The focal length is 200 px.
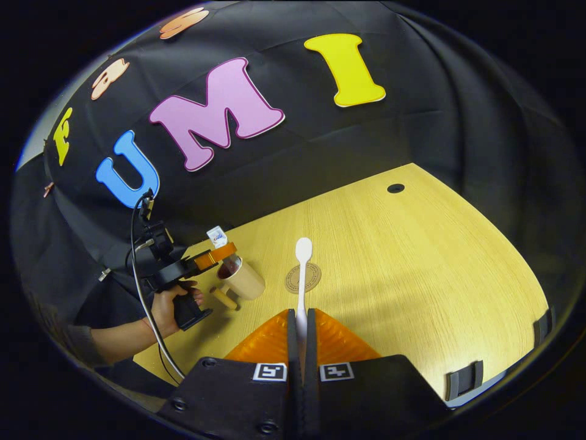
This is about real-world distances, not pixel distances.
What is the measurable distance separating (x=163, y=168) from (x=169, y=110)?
0.761 ft

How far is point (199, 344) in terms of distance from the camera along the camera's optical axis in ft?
1.183

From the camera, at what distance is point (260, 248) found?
60.9 centimetres

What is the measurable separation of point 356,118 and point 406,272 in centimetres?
50.1

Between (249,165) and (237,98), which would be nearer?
(237,98)

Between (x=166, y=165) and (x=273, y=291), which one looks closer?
(x=273, y=291)

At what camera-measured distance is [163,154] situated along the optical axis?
1.705ft

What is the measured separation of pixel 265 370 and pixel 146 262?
1.150 meters

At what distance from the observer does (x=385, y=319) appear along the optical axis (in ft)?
0.823

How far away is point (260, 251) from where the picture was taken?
0.596 m

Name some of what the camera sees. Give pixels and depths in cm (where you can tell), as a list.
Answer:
- desktop [420, 269]: 29.1 cm
- cup [240, 280]: 39.8 cm
- toothbrush [302, 269]

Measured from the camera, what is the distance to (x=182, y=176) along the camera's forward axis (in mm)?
590

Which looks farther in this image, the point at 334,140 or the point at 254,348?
the point at 334,140

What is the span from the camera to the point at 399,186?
52.8 centimetres

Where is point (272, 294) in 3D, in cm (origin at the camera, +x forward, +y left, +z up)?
(42.0, 4.7, -19.5)

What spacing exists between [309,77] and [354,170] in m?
0.381

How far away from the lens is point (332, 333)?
9.7 centimetres

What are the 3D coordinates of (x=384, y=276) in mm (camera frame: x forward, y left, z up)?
(324, -171, -118)
